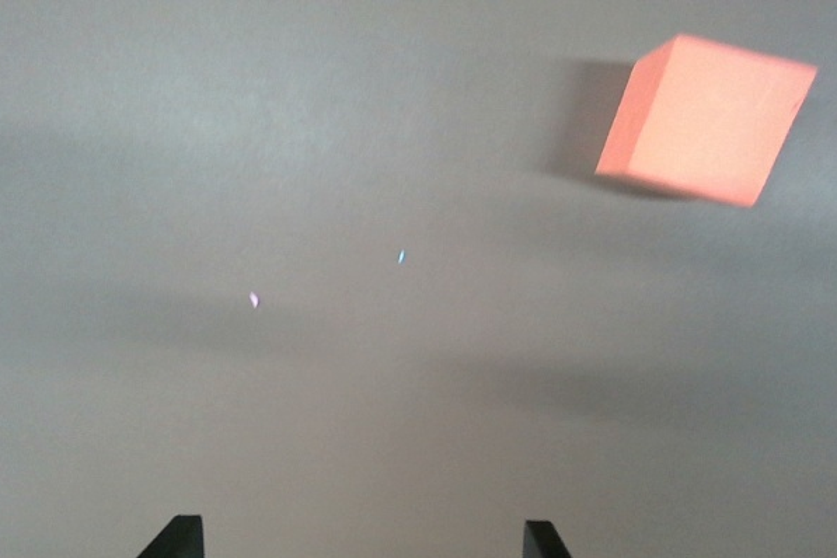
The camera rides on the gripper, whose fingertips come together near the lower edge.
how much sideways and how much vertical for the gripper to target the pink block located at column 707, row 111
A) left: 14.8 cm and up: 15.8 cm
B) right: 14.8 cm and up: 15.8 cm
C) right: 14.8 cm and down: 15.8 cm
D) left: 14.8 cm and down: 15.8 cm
B

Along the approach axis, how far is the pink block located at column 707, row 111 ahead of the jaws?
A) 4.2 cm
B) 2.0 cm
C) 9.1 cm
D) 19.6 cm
C

